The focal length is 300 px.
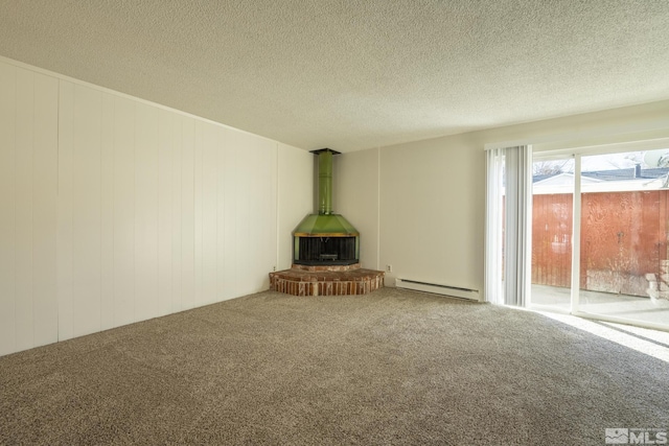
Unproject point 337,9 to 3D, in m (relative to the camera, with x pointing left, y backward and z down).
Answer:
(-0.02, -1.82, -1.27)

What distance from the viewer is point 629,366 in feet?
7.59

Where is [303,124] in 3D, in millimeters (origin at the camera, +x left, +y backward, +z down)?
(405, -4008, -1292)

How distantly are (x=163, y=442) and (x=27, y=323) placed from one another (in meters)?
2.04

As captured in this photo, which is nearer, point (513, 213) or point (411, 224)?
point (513, 213)

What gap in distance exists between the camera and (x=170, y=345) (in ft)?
8.52

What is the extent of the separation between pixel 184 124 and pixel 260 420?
332 centimetres

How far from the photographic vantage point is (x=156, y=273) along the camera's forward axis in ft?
11.1

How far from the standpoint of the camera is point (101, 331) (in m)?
2.93

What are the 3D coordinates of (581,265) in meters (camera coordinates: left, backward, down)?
(-2.98, -3.68, 0.52)

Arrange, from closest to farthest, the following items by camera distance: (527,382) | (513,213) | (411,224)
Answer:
(527,382) < (513,213) < (411,224)

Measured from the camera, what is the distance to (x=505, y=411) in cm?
172

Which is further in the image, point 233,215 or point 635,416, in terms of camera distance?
point 233,215

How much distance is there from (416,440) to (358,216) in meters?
4.09

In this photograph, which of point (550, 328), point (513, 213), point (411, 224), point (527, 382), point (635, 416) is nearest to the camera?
point (635, 416)

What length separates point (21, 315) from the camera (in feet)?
8.16

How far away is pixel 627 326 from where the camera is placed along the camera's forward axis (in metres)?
3.24

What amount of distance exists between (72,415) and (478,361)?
2.61m

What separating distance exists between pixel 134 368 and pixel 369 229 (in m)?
3.81

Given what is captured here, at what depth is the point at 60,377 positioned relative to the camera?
2.05 meters

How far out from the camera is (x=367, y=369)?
2201 mm

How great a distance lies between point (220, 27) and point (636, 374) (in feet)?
12.3

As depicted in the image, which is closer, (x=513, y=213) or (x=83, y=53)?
(x=83, y=53)
